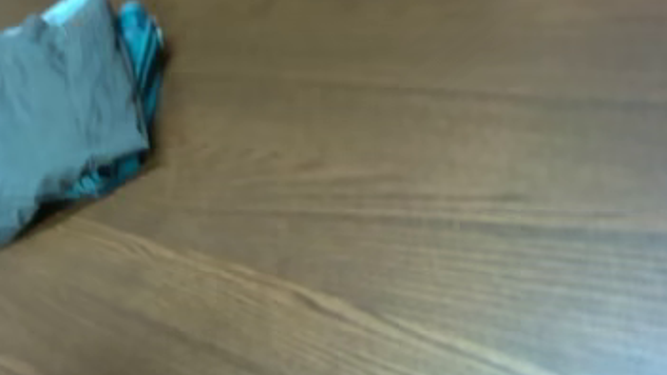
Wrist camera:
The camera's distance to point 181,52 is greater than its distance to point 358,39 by 111 millimetres.
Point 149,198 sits 651 millimetres from the camera.
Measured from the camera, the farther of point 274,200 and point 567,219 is point 274,200.
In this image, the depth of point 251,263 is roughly 560 millimetres.
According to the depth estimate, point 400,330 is 477 millimetres from the camera.
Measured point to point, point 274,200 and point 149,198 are 158 millimetres apart.
